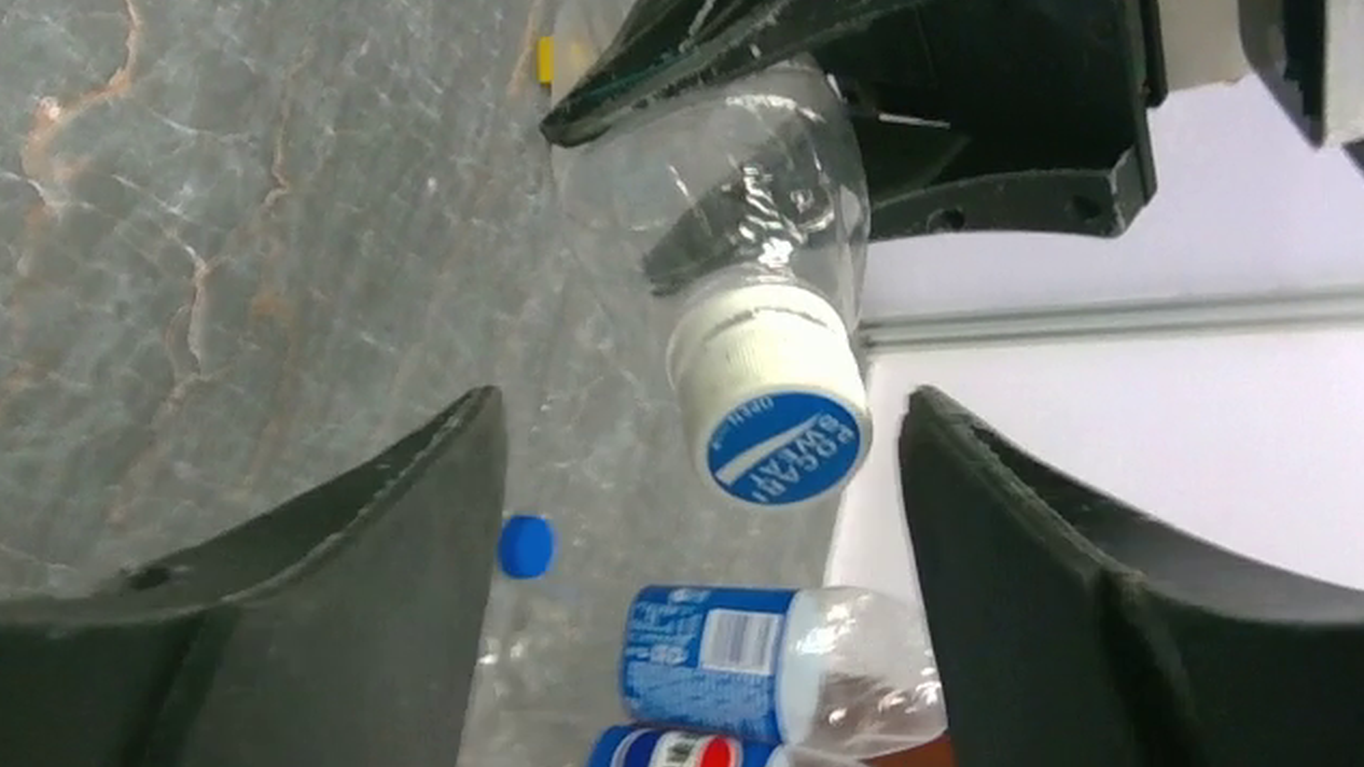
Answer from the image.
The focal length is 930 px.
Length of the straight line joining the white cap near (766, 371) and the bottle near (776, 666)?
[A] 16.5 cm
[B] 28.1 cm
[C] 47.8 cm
B
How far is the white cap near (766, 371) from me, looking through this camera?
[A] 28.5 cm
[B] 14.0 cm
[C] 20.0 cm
B
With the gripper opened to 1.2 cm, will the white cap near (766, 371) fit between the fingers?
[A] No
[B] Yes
A
